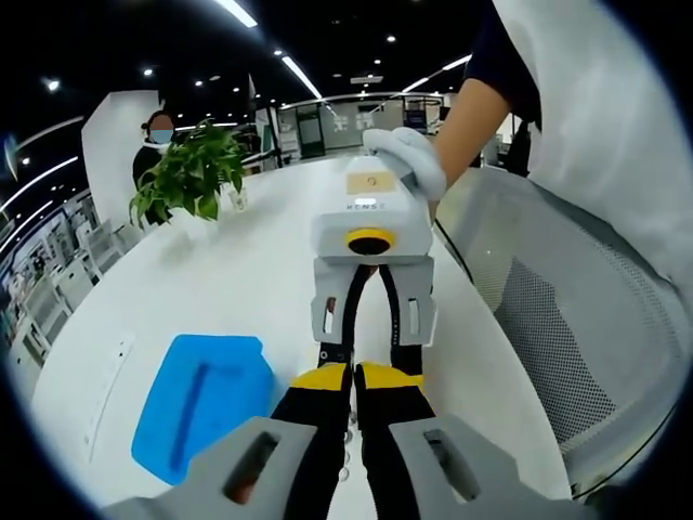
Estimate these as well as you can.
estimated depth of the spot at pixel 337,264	0.169 m
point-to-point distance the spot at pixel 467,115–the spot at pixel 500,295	0.251 m
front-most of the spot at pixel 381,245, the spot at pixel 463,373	The spot at pixel 381,245
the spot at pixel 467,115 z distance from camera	0.193 m
